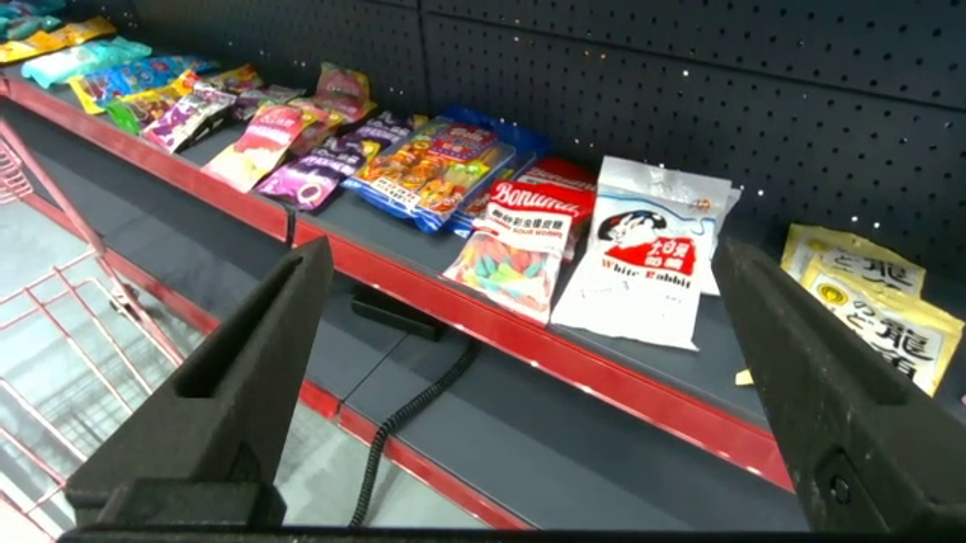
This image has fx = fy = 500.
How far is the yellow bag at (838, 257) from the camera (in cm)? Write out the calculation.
Actual size ~ 14.8 cm
Opposite edges: (784, 250), (924, 269)
Apparent size = sqrt((924 - 784)**2 + (269 - 250)**2) = 141 px
Distance = focal length * actual size / apparent size = 500 * 14.8 / 141 = 52.5 cm
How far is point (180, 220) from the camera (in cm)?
128.0
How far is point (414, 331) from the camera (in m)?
1.01
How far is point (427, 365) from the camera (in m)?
0.97
